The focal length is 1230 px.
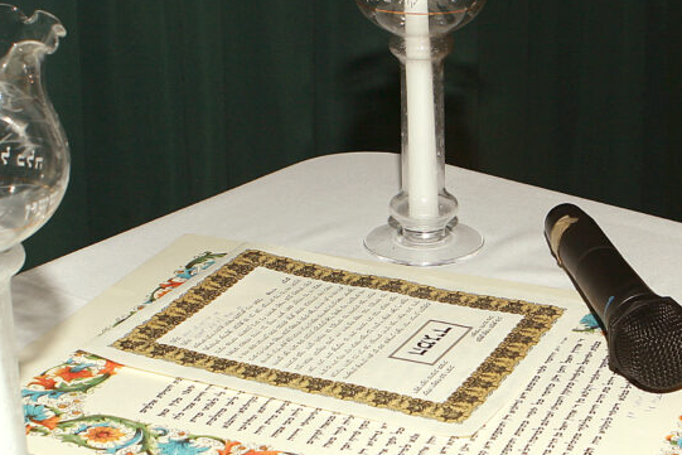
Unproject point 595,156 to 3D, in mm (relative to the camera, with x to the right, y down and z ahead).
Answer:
(507, -140, 2415)

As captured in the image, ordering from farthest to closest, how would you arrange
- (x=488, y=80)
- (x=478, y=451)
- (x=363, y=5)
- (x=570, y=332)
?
(x=488, y=80)
(x=363, y=5)
(x=570, y=332)
(x=478, y=451)

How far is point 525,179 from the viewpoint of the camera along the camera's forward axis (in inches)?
91.2

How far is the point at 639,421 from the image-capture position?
74 centimetres

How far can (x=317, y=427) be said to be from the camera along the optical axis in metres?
0.76

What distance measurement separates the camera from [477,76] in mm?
2178

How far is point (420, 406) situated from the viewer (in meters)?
0.77

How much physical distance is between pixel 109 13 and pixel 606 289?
3.27ft

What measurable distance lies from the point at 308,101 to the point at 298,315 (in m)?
1.03

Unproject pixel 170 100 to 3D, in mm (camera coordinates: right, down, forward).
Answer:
(-238, -179, 1740)

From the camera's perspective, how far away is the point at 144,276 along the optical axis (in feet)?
3.23

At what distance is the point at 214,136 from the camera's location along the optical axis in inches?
71.2

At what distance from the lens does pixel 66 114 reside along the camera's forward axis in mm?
1622

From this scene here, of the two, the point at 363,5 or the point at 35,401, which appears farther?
the point at 363,5

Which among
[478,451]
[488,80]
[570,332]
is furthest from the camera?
[488,80]

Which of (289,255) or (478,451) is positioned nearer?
(478,451)

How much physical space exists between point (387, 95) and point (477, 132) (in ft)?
0.67

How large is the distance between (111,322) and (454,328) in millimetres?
248

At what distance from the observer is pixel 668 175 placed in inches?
101

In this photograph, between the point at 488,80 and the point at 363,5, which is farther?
the point at 488,80

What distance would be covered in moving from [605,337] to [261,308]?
254mm

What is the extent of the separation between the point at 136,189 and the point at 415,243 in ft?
2.51

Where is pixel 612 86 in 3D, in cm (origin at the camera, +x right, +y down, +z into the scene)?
(54, -28, 240)
